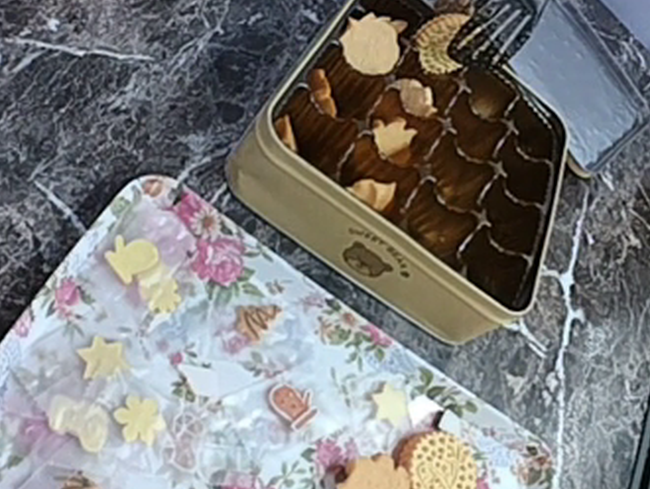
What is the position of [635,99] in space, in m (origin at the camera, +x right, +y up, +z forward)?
(0.324, 0.149, 0.644)

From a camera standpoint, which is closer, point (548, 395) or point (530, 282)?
point (530, 282)

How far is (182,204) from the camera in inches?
13.31

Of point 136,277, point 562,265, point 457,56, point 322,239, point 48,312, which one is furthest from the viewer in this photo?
point 562,265

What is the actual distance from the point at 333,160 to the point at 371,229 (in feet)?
0.144

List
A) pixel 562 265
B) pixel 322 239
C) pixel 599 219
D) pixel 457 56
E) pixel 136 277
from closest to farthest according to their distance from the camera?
pixel 136 277
pixel 322 239
pixel 457 56
pixel 562 265
pixel 599 219

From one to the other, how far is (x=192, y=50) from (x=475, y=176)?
0.616 feet

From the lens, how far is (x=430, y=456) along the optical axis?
0.345 meters

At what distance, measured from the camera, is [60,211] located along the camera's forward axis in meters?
0.315

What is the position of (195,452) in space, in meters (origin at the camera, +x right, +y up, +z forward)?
(-0.060, -0.095, 0.299)

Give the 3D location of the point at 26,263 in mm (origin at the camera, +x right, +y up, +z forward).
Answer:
(-140, -11, 298)

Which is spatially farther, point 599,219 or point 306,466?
point 599,219

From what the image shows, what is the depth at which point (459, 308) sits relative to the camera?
1.205ft

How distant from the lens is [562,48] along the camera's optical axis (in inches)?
23.83

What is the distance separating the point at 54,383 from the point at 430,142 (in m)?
0.245

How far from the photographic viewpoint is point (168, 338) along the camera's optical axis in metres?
0.315

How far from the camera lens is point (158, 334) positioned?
313mm

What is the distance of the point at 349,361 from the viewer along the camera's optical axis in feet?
1.175

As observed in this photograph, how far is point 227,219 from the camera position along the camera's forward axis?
1.121 ft

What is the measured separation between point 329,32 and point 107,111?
132 millimetres

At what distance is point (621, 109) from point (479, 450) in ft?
1.343

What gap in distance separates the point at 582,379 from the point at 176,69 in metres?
0.337

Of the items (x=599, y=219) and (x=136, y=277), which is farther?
(x=599, y=219)
